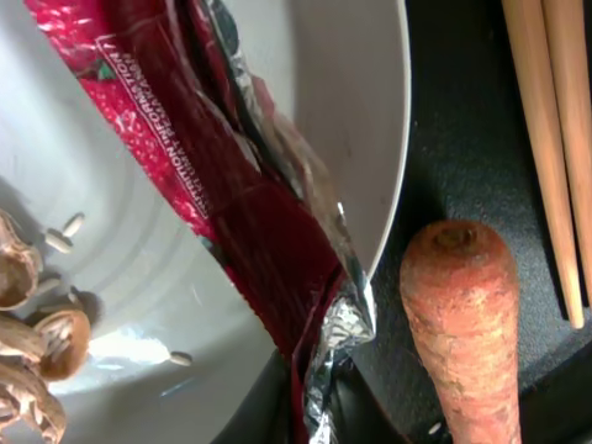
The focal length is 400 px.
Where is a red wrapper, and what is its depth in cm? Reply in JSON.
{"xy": [185, 156], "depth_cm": 7.5}
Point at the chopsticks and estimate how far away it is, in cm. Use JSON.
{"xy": [554, 136], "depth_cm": 10.5}
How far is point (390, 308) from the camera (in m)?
0.13
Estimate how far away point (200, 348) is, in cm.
11.2
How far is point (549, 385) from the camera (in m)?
0.16
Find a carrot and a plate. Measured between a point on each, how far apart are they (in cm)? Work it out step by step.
Carrot: pixel (460, 322), depth ≈ 9.4 cm
Plate: pixel (332, 85), depth ≈ 8.7 cm
Offset across the image ≈ 6.1 cm
Depth offset = 9.4 − 8.7 = 0.7 cm
Straight-line distance = √(offset across the image² + depth offset²) = √(6.1² + 0.7²) = 6.1 cm
